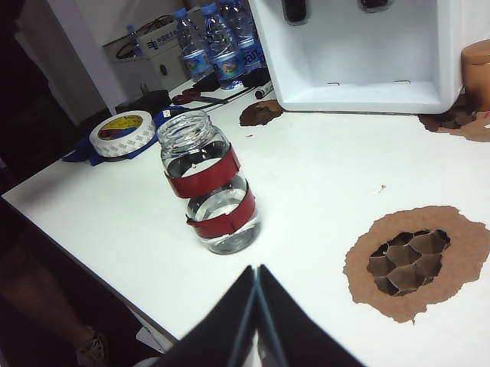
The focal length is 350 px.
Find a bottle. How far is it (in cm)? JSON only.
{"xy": [223, 51], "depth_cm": 71.5}
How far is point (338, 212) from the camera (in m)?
0.33
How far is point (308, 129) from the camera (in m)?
0.48
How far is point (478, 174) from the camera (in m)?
0.30
